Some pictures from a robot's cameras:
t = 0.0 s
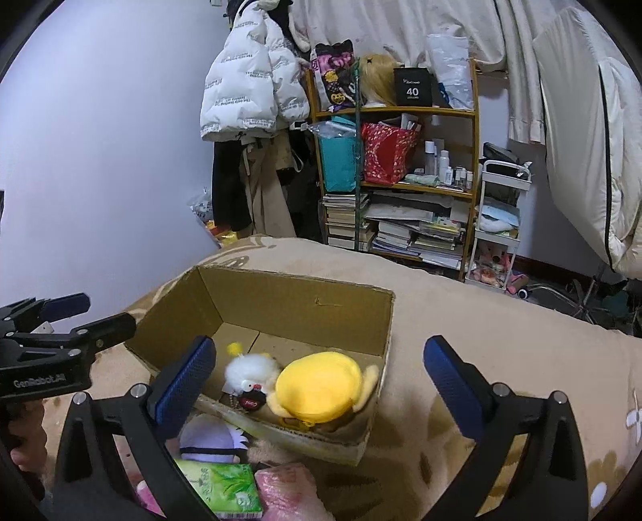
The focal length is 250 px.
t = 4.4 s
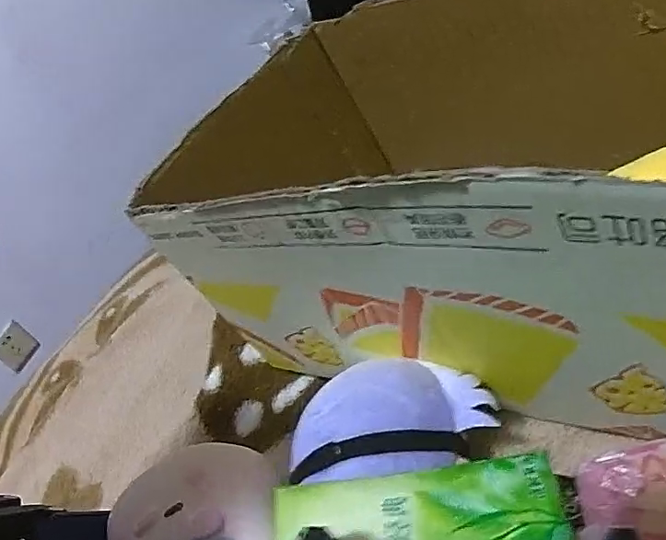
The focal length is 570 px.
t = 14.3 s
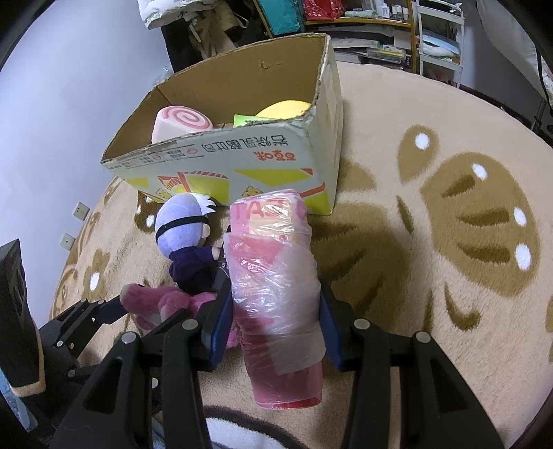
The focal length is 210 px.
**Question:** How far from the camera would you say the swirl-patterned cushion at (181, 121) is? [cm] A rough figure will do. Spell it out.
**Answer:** Twenty-two centimetres

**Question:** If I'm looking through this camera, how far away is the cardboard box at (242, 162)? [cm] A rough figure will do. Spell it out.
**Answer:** Fourteen centimetres

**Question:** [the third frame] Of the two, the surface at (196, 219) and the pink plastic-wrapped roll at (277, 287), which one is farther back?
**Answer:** The surface at (196, 219)

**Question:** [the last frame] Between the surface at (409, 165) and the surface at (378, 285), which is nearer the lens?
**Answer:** The surface at (378, 285)

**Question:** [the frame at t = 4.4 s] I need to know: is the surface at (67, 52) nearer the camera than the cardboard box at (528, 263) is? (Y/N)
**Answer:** N

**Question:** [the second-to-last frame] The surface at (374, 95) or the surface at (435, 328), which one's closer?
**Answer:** The surface at (435, 328)

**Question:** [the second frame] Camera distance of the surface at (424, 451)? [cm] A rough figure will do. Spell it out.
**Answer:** Sixteen centimetres

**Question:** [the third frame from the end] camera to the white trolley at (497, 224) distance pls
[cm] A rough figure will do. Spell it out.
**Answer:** Seventy-five centimetres

